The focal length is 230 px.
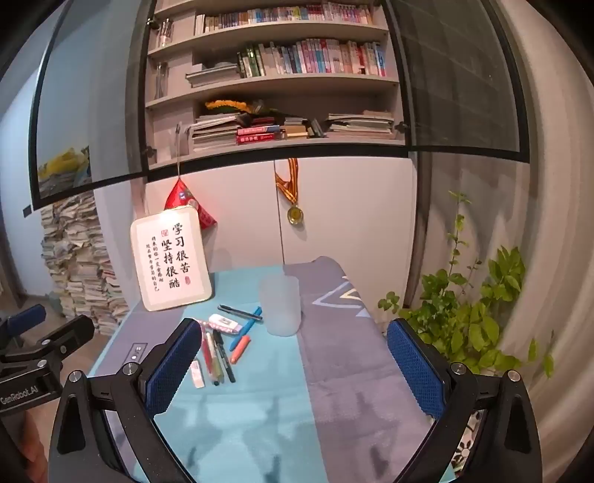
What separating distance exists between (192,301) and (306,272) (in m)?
0.314

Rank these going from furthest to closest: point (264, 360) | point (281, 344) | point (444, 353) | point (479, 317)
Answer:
1. point (444, 353)
2. point (479, 317)
3. point (281, 344)
4. point (264, 360)

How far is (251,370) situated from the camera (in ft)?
1.092

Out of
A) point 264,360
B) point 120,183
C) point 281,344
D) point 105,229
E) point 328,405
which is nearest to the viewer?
point 328,405

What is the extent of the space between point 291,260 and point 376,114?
69.3 cm

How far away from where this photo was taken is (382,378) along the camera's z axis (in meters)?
0.291

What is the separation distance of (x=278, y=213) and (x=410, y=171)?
1.729 ft

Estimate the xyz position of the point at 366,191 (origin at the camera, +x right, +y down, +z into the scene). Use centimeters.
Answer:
(25.8, -22.7, 77.7)

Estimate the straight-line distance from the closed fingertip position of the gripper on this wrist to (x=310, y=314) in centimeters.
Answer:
34.3

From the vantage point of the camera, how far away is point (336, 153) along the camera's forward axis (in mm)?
743

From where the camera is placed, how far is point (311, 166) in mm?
739

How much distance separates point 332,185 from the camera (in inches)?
30.15

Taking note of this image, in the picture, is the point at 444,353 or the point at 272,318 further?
the point at 444,353

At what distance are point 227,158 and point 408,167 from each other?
2.179 ft

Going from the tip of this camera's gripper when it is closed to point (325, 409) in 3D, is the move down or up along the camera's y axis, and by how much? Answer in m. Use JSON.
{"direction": "down", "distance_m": 0.173}

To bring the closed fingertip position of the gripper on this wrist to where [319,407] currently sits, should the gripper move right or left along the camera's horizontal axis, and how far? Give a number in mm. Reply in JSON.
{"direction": "right", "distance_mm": 32}

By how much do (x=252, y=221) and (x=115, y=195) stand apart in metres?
0.564

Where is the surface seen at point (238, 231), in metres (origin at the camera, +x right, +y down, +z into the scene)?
(-0.208, -0.082, 0.815)

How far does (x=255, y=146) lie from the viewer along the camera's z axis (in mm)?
716

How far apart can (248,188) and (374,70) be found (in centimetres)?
75.6

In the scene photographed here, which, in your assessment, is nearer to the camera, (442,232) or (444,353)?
(444,353)

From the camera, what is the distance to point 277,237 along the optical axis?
2.725 ft

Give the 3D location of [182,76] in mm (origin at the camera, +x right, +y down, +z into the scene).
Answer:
(-460, -722, 636)

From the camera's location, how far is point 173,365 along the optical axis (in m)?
0.075

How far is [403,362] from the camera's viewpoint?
0.285 feet

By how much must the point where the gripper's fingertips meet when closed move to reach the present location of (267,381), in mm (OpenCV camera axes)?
(-44, 158, 181)
